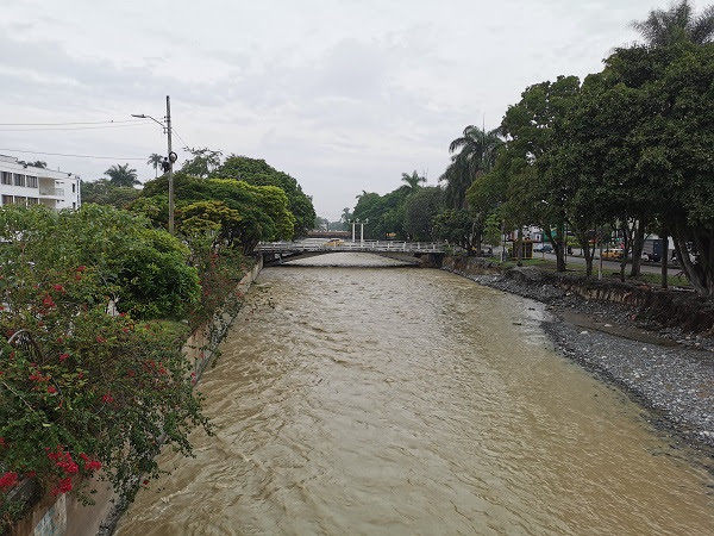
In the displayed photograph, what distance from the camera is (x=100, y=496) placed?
21.8 ft

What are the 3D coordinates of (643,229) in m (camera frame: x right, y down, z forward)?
(12.76, -1.72, 22.16)

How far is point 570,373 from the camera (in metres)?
13.8

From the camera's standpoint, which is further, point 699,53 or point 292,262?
point 292,262

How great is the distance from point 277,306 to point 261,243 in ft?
83.9

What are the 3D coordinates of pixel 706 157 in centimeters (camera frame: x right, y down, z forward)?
(974, -307, 1386)

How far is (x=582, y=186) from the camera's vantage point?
17.0 meters

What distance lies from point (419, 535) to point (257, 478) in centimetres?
287

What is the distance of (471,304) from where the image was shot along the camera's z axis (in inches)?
1035

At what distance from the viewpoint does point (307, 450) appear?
9.17 metres

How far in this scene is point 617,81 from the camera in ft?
58.4

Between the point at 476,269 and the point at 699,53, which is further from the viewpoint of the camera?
the point at 476,269

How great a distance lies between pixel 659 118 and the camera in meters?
15.1

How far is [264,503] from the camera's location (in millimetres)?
7504

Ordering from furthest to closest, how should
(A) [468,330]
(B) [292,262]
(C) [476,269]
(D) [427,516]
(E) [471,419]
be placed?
(B) [292,262], (C) [476,269], (A) [468,330], (E) [471,419], (D) [427,516]

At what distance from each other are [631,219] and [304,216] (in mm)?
37196

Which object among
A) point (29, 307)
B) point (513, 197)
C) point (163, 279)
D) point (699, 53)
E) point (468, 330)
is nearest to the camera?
point (29, 307)

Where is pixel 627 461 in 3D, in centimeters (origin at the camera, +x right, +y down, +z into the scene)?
(483, 345, 887)

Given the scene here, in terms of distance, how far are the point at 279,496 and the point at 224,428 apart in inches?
109

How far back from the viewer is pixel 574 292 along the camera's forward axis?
2570 centimetres

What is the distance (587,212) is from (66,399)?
58.4ft

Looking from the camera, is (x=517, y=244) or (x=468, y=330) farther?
(x=517, y=244)

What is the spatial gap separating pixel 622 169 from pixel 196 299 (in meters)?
13.5
